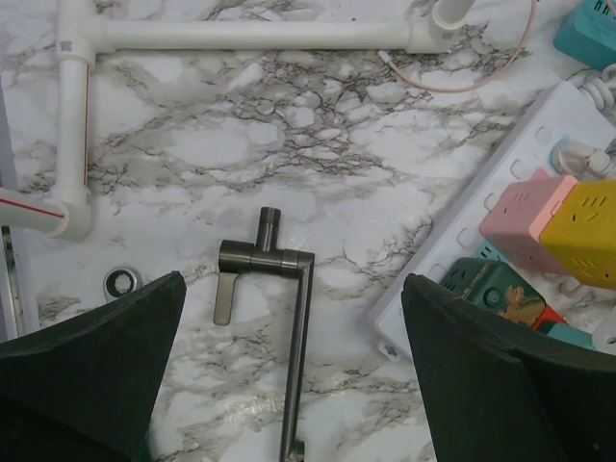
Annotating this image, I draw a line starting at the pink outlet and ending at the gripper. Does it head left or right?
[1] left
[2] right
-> 1
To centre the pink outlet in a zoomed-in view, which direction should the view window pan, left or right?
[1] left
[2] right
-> 2
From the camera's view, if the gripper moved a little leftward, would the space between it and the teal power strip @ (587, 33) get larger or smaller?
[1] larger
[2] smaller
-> 1
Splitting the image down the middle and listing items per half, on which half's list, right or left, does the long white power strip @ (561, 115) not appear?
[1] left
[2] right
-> 1
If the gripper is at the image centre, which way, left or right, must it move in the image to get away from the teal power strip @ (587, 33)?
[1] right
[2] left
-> 2
